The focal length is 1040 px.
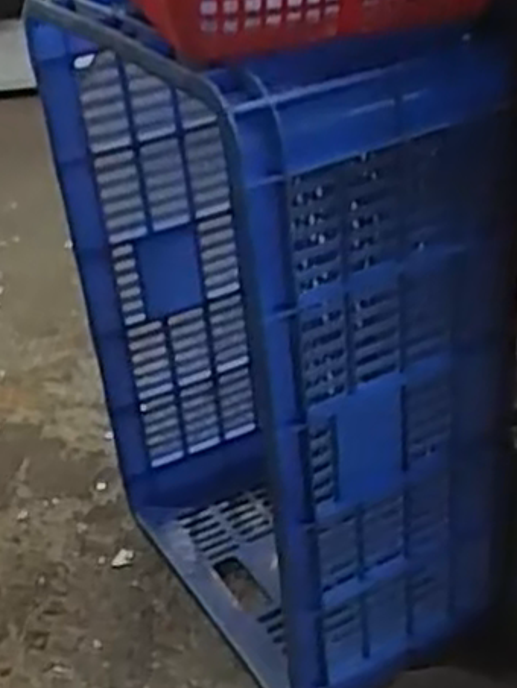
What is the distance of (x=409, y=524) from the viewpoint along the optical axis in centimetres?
91.6

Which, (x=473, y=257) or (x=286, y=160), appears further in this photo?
(x=473, y=257)

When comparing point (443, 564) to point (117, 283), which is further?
point (117, 283)

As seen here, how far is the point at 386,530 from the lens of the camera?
90.5 centimetres

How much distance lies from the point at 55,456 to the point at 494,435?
73.2 cm

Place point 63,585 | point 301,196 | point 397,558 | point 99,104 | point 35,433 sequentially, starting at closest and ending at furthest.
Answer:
point 301,196
point 397,558
point 99,104
point 63,585
point 35,433

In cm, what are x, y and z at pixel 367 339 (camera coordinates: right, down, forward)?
(8.3, -0.3, 80.5)

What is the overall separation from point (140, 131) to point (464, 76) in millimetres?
419

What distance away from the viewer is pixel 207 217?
3.788ft

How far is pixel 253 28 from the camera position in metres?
0.71

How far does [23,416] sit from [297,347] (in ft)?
2.79

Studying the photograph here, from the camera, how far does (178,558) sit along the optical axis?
1213mm

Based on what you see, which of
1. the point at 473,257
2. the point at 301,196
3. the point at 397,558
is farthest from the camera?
the point at 397,558

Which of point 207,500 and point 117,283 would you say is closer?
point 117,283

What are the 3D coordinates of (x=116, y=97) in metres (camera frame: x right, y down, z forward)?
(-0.141, -0.242, 1.052)

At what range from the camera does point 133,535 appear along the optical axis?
126.0 centimetres

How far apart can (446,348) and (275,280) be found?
0.621ft

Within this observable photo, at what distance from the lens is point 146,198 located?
113.2 cm

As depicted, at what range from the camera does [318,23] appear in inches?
28.21

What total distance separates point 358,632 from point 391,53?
0.49 meters

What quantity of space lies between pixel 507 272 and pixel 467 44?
7.22 inches

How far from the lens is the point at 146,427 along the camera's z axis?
4.084 ft

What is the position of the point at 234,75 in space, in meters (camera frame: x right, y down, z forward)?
(-0.015, -0.173, 0.692)
